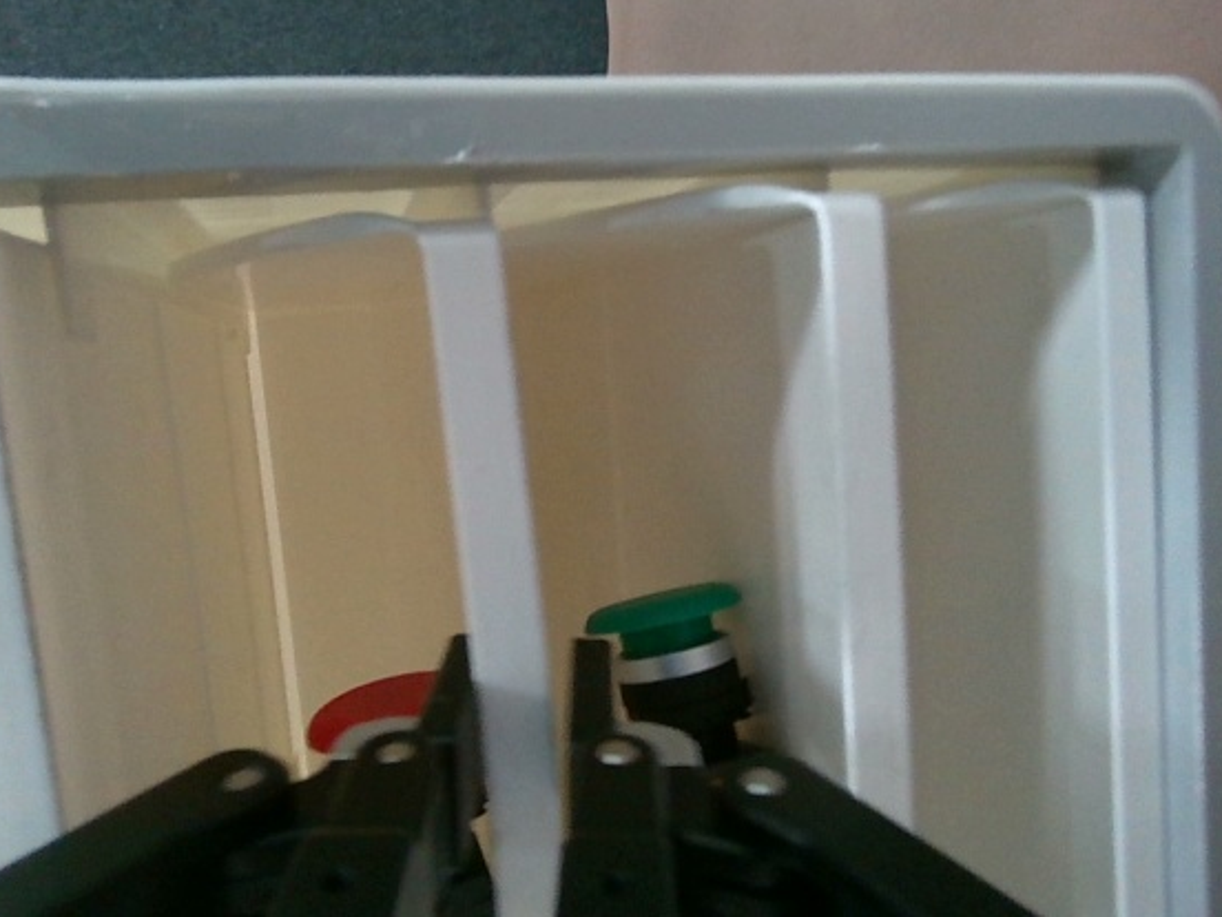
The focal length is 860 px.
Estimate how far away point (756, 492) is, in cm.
18.4
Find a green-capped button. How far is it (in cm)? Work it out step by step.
Location: (658, 623)
Endpoints: (658, 594), (672, 652)
Size in pixels = √((672 − 658)² + (652 − 594)²) = 60 px
Physical size ≈ 1.4 cm
Depth = focal length × physical size / size in pixels = 860 × 1.4 / 60 = 20.1 cm
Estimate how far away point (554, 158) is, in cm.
13.0
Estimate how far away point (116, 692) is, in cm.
14.0
